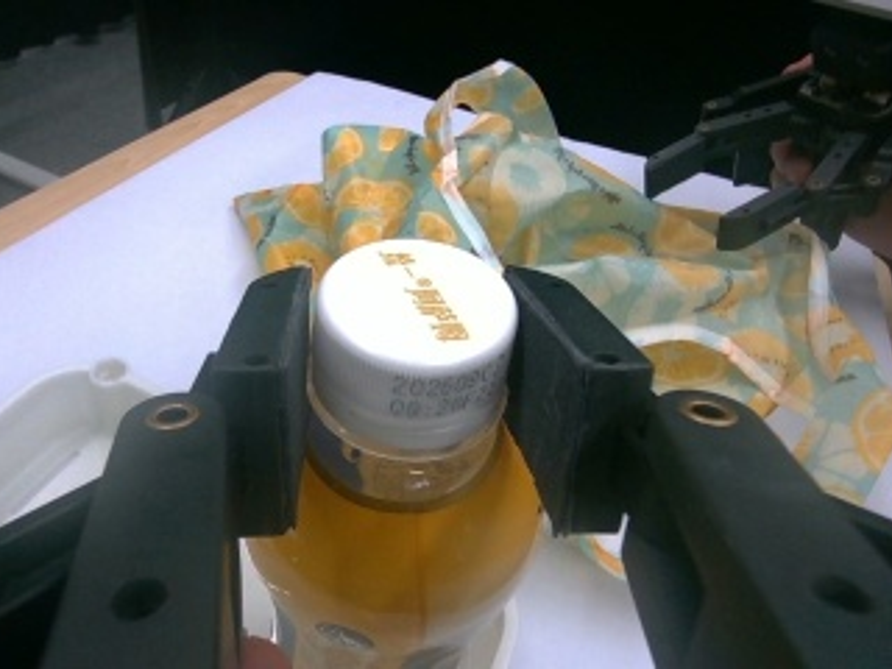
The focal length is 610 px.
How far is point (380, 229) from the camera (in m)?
0.304
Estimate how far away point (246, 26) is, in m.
1.416
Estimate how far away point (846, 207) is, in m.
0.302
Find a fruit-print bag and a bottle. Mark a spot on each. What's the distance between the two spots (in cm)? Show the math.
Fruit-print bag: pixel (740, 327), depth ≈ 28.5 cm
Bottle: pixel (391, 572), depth ≈ 9.3 cm
Difference in the image plane ≈ 17.9 cm
Depth difference = 28.5 - 9.3 = 19.2 cm
Straight-line distance = sqrt(difference in the image plane^2 + depth difference^2) = sqrt(17.9^2 + 19.2^2) = 26.2 cm
